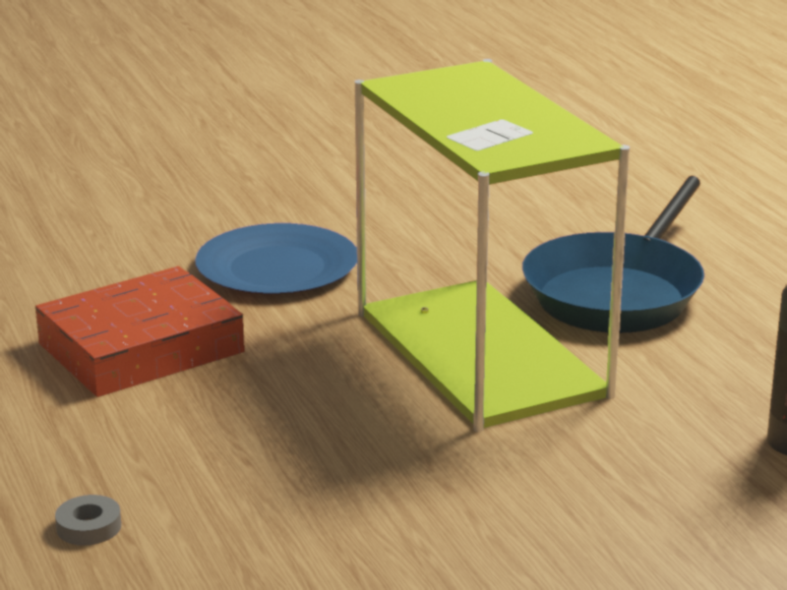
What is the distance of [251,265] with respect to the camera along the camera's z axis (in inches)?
99.14

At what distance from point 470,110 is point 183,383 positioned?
0.481 metres

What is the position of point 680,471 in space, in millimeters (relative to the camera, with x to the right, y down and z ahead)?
(321, 197, 2043)

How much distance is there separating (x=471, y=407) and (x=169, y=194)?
795 mm

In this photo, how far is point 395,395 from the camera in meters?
2.199

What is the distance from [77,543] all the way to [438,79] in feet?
2.416

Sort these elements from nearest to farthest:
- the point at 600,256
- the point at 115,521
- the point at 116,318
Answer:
the point at 115,521 < the point at 116,318 < the point at 600,256

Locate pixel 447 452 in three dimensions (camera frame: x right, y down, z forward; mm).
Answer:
(61, 180, 2081)

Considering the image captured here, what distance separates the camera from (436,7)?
3573 mm

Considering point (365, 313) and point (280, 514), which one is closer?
point (280, 514)

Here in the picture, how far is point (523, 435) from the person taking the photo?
2115 mm

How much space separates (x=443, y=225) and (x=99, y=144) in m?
0.632

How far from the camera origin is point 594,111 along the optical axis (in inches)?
120.37

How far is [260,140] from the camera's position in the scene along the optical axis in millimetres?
2947

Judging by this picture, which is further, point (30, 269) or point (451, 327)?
point (30, 269)

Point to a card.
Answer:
(489,135)

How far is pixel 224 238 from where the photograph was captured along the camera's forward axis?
2568 mm

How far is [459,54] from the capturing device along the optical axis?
10.894 feet
